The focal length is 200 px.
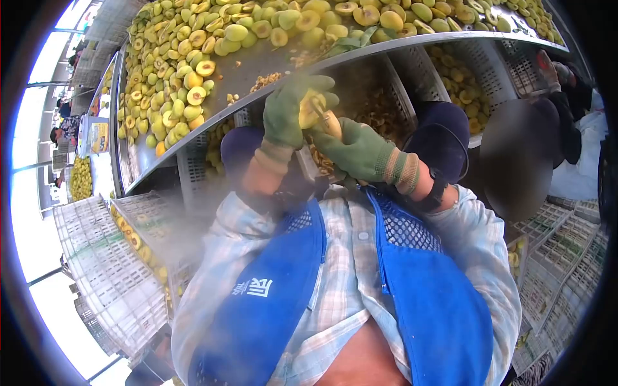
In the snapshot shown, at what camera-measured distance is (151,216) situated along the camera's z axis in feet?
2.01

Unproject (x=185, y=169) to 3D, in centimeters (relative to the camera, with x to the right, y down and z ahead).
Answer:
(-55.0, -6.7, 73.3)

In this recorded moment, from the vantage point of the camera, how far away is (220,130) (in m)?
0.81

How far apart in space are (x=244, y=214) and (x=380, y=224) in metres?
0.18

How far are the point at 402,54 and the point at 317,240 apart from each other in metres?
0.77

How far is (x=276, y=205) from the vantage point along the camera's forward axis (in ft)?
1.02

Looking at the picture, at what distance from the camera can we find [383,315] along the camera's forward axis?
0.12 metres

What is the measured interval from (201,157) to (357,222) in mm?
829

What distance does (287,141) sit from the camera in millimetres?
253

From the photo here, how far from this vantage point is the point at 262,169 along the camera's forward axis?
26.8cm

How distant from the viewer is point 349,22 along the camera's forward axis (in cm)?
37.1

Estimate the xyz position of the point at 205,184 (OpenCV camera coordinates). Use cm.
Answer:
(-48.8, -0.2, 81.7)

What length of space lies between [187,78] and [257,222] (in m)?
0.50

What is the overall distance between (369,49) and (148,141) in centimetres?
77.7

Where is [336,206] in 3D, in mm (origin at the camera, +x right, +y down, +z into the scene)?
(34, 29, 274)

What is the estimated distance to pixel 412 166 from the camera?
0.735 ft

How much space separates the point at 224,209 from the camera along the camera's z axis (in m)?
0.28

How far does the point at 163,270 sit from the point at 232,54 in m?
0.70
